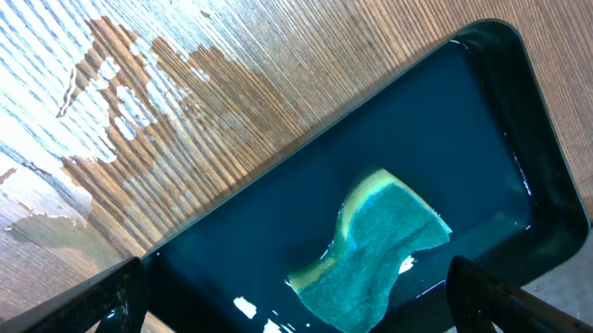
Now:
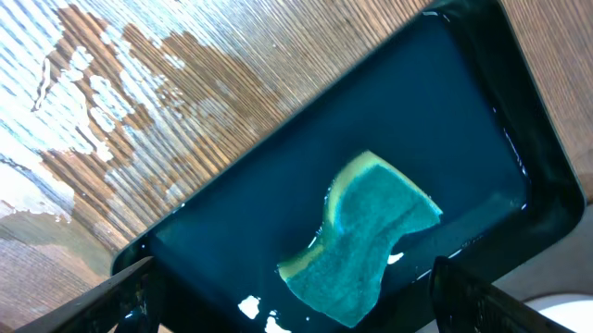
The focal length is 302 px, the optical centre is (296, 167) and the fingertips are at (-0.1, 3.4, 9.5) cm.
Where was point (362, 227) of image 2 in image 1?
[376, 243]
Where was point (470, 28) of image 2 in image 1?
[487, 56]
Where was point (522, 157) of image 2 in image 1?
[529, 180]
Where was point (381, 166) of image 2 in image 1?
[396, 185]
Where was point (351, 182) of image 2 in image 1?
[366, 199]
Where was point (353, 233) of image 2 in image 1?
[366, 249]
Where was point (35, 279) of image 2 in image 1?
[46, 282]
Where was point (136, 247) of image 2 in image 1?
[152, 255]
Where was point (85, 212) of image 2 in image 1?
[102, 217]
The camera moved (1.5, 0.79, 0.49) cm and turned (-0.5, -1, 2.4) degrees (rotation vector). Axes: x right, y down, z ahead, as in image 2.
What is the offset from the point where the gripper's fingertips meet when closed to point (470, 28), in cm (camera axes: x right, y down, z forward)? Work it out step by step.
Same point in image 1: (487, 56)
Lens distortion: small
With the camera's turn undone = (487, 56) rotated by (0.5, 1, -2.4) degrees = (490, 44)
Disparity in x = 490 − 470 = 20 px
Pixels from centre = 490 − 296 = 194 px
Depth = (focal length × move right − pixels from centre × move ahead) / disparity = (302 × 1.5 − 194 × 0.49) / 20 = (453 − 95.06) / 20 = 357.94 / 20 = 17.9 cm
Right of the camera ≈ 10.4 cm
Down from the camera ≈ -8.4 cm
From the fingertips = (right, down, depth) − fingertips = (10.4, -8.4, 17.9) − (-0.1, 3.4, 9.5) = (10.5, -11.8, 8.4) cm
Between the fingers? no
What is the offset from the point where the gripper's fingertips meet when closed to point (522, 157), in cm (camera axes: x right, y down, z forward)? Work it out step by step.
Same point in image 1: (529, 180)
Lens distortion: small
With the camera's turn undone = (529, 180) rotated by (0.5, 1, -2.4) degrees = (538, 168)
Disparity in x = 538 − 522 = 16 px
Pixels from centre = 538 − 296 = 242 px
Depth = (focal length × move right − pixels from centre × move ahead) / disparity = (302 × 1.5 − 242 × 0.49) / 16 = (453 − 118.58) / 16 = 334.42 / 16 = 20.9 cm
Right of the camera ≈ 15.8 cm
Down from the camera ≈ -0.7 cm
From the fingertips = (right, down, depth) − fingertips = (15.8, -0.7, 20.9) − (-0.1, 3.4, 9.5) = (15.9, -4.1, 11.4) cm
Between the fingers? no
